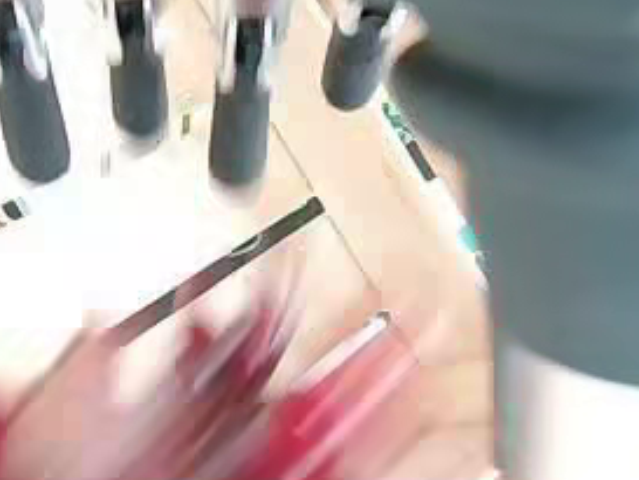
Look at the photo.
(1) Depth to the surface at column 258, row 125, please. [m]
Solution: 0.195
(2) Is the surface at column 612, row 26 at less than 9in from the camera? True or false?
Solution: True
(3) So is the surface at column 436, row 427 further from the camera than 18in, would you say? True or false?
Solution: False
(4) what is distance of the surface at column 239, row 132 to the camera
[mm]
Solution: 194
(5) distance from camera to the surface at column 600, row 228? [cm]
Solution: 10.5
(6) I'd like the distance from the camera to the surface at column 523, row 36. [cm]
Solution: 10.3
